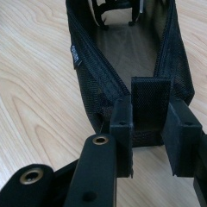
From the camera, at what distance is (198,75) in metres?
0.195

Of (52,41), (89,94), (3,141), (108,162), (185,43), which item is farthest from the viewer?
(52,41)

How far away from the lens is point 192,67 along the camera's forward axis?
203 millimetres

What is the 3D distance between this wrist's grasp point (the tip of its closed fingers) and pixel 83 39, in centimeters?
6.4

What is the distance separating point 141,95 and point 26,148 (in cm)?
12.2

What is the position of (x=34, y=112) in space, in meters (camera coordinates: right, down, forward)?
(-0.065, 0.009, 0.191)

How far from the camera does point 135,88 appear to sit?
86 millimetres

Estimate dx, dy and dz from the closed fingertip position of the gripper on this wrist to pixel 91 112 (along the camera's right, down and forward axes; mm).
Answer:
(-31, -1, 0)

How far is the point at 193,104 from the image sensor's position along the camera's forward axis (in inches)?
6.75

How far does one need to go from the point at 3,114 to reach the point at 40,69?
6.6cm

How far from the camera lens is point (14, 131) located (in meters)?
0.180

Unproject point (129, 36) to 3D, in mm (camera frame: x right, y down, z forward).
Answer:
(33, -86, 237)

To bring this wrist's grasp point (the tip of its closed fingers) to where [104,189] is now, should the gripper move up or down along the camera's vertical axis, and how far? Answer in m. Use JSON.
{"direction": "down", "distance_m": 0.017}

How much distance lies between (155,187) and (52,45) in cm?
21.5

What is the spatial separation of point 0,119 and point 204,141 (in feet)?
0.602

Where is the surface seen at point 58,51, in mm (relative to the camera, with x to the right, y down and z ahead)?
(-56, -67, 249)

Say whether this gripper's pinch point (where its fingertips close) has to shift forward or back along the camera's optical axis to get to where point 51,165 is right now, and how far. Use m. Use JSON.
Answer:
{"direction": "forward", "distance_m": 0.045}

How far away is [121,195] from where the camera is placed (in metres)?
0.133

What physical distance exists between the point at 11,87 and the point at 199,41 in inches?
9.19

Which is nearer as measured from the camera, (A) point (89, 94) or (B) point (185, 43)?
(A) point (89, 94)

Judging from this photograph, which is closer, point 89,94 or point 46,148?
point 89,94

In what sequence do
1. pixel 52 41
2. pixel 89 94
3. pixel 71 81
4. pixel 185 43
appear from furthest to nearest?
pixel 52 41
pixel 185 43
pixel 71 81
pixel 89 94

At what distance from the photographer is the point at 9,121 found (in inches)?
7.43

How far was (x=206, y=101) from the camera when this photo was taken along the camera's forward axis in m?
0.172

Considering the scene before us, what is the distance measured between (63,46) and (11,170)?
16.1 cm

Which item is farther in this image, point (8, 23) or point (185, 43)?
point (8, 23)

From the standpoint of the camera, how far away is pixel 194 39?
235mm
